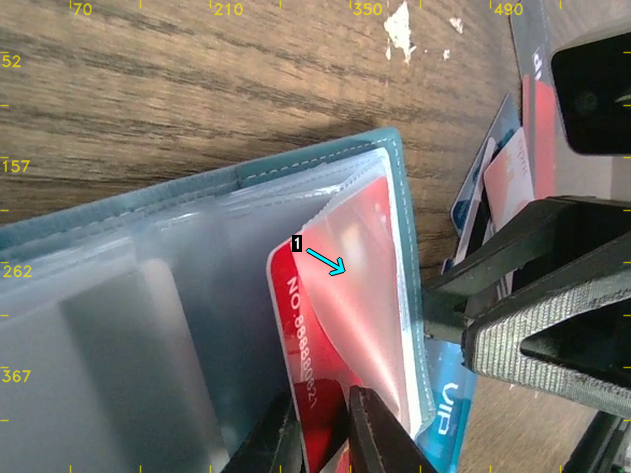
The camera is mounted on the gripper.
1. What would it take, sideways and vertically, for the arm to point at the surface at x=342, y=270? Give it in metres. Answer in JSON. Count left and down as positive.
{"left_m": 0.00, "down_m": -0.03}
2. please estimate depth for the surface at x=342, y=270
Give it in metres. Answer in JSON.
{"estimate_m": 0.10}
